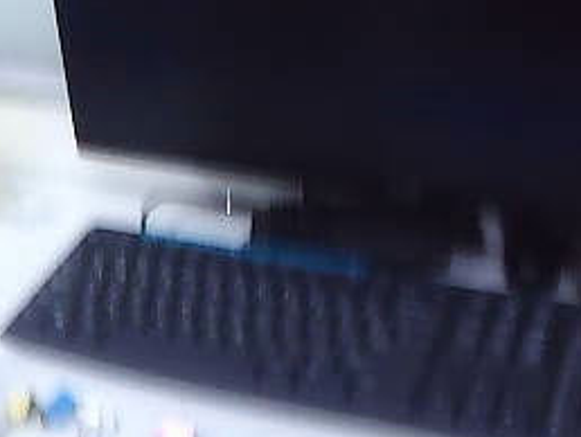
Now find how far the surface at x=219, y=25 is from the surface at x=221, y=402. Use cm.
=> 25.1 cm.
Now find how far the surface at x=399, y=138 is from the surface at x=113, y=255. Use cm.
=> 23.0 cm.
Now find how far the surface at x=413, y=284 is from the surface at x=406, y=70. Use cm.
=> 14.5 cm.
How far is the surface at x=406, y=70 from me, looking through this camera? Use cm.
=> 65.4 cm.
